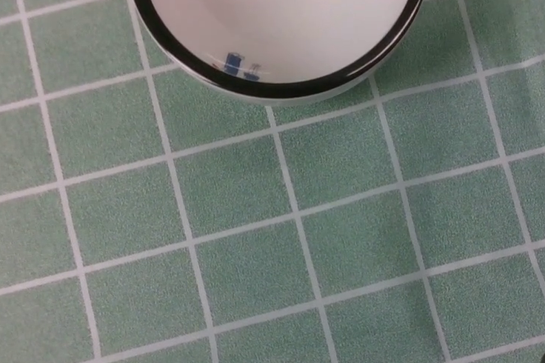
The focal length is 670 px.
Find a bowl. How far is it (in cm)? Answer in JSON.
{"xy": [278, 27], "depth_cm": 27.6}
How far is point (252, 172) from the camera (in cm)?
29.4
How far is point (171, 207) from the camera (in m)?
0.292
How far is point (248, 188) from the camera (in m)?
0.293
